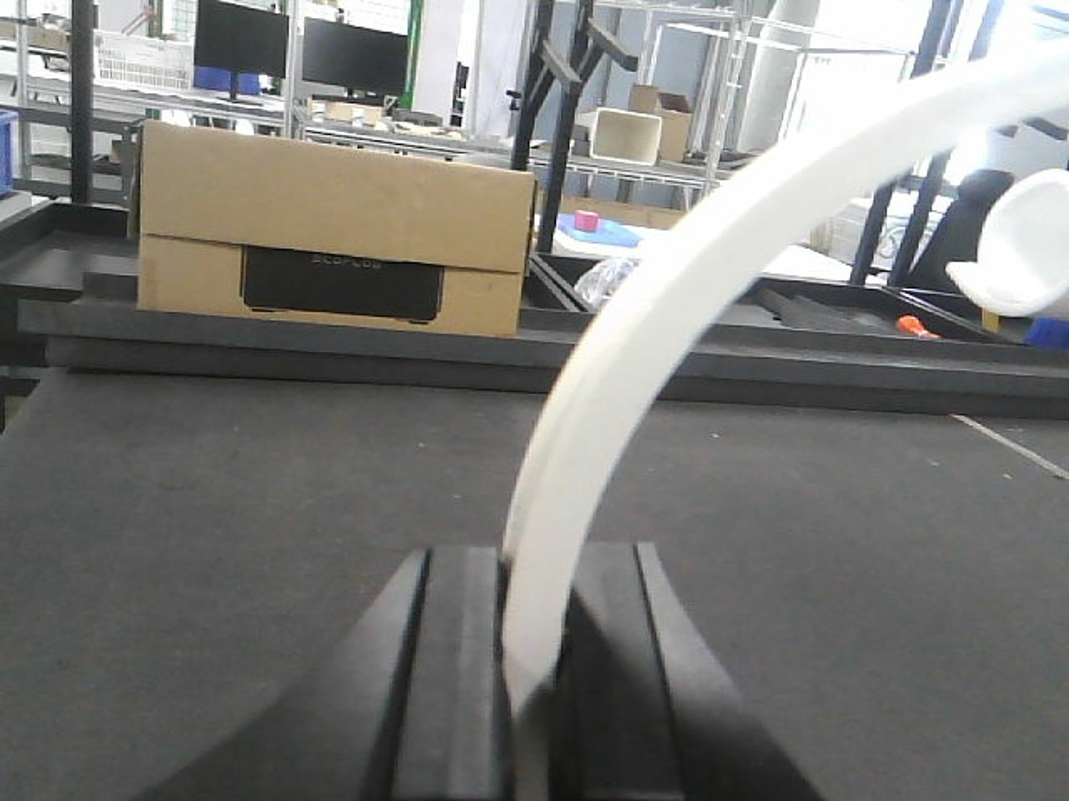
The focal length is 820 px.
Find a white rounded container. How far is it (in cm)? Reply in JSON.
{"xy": [1036, 244], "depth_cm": 200.9}
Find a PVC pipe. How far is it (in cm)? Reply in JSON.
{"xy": [668, 282], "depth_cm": 8.9}
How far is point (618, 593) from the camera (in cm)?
9.7
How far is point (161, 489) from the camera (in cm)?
75.1
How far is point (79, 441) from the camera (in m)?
0.814
